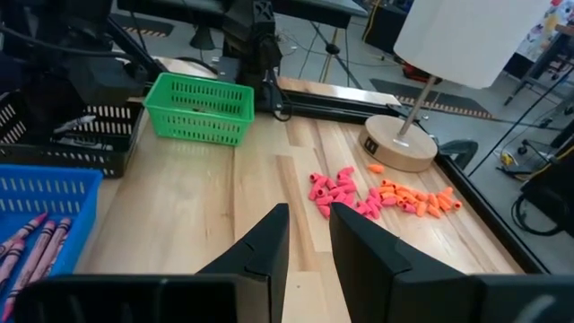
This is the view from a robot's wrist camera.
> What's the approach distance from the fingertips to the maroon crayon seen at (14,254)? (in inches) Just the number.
4.4
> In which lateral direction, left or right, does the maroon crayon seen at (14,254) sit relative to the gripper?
left
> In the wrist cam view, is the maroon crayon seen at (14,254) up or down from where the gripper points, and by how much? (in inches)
down by 4.3
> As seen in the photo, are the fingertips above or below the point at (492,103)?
below
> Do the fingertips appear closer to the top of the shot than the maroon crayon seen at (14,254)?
yes
